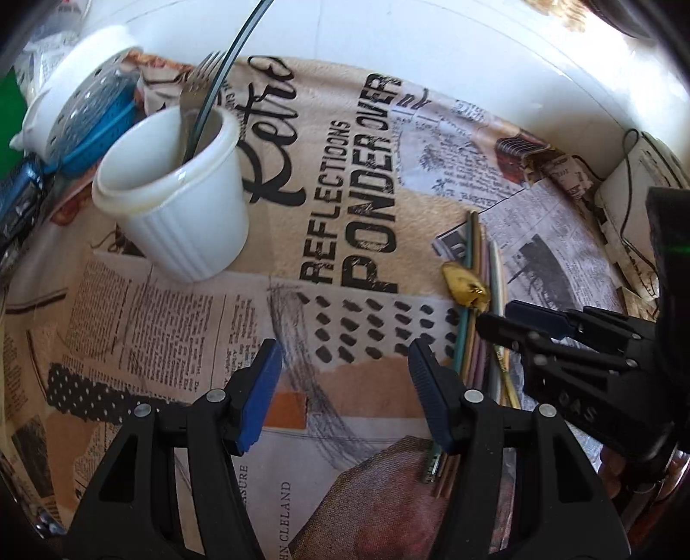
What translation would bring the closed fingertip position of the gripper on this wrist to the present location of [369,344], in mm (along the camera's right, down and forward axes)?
(16, 9, 39)

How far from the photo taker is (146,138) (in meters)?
0.116

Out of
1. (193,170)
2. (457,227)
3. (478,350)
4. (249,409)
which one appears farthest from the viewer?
(457,227)

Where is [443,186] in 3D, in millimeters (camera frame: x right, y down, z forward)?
(101, -94, 251)

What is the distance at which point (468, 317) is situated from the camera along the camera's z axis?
0.601 ft

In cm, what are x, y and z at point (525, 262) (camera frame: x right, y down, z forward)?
(18.1, -1.5, 22.2)

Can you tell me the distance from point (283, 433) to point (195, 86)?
0.218 meters

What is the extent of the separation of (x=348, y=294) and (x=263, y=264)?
0.064m

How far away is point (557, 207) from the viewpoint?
11.43 inches

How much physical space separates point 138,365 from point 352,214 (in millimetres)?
203

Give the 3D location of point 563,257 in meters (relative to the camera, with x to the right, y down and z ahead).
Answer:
(0.261, -0.024, 0.238)

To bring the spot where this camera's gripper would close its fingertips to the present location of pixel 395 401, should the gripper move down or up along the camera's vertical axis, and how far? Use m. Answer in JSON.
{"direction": "down", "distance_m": 0.044}

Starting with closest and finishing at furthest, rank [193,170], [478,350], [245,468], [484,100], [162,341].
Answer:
[193,170] < [245,468] < [162,341] < [478,350] < [484,100]

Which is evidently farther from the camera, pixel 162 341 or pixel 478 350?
pixel 478 350

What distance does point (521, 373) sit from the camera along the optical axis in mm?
172

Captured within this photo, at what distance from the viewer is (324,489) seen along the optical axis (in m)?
0.123

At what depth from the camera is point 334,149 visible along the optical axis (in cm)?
25.0

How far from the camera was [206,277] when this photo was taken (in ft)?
0.549

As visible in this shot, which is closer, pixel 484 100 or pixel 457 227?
pixel 457 227

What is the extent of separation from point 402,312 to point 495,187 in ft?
0.705

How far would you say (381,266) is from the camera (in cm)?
19.6

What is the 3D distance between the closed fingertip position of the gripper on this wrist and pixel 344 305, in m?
0.051

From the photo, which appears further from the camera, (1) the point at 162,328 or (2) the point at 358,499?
(1) the point at 162,328

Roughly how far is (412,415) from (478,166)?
0.961ft

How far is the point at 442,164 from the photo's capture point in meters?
0.266

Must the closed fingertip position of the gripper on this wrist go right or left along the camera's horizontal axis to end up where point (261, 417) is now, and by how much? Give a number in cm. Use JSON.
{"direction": "left", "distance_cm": 2.9}

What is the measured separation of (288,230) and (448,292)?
0.433ft
